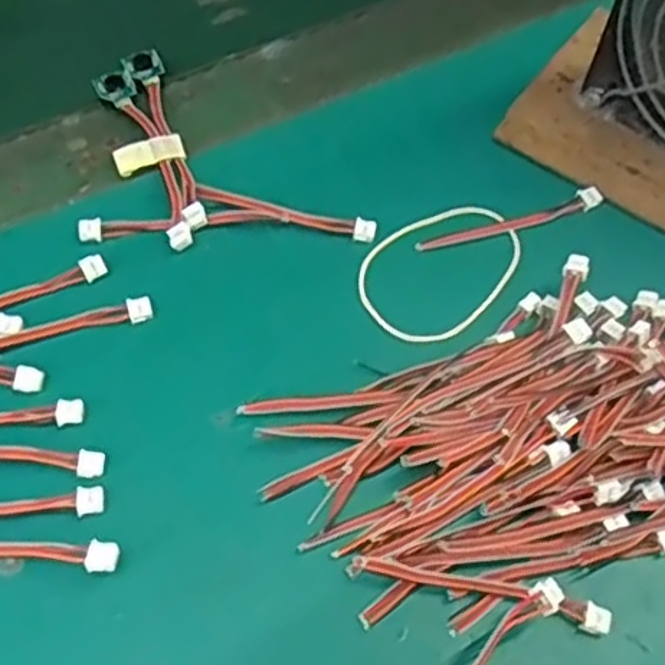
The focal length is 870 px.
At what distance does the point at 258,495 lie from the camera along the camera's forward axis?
27.8cm

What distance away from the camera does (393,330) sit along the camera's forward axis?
1.013 ft

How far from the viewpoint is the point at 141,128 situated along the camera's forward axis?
34.3 centimetres

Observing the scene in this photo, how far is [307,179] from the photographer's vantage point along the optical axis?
1.129 ft

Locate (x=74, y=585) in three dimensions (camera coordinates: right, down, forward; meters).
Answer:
(-0.076, 0.074, 0.260)

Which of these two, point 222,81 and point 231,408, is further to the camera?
point 222,81

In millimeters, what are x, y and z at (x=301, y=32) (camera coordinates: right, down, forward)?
(-14, -133, 383)

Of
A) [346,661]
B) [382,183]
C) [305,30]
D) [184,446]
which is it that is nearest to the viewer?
[346,661]

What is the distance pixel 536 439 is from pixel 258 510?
0.302ft

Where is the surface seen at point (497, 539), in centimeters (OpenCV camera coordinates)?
(5.0, 6.3, 26.7)

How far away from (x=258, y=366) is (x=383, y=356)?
0.142 ft

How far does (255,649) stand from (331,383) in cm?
8.8

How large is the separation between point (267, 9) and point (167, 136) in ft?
0.319

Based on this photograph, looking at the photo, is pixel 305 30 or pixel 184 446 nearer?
pixel 184 446

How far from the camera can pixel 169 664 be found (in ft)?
0.829

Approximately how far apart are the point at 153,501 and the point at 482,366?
4.48 inches

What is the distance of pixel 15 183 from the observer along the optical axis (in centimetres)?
33.4

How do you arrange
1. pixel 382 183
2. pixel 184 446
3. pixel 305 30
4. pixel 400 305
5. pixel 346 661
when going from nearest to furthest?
pixel 346 661 → pixel 184 446 → pixel 400 305 → pixel 382 183 → pixel 305 30

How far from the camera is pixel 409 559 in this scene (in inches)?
10.27

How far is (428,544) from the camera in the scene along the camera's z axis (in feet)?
0.863

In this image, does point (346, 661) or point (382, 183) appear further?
point (382, 183)

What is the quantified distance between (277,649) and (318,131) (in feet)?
0.664

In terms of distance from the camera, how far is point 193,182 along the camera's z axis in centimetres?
33.3
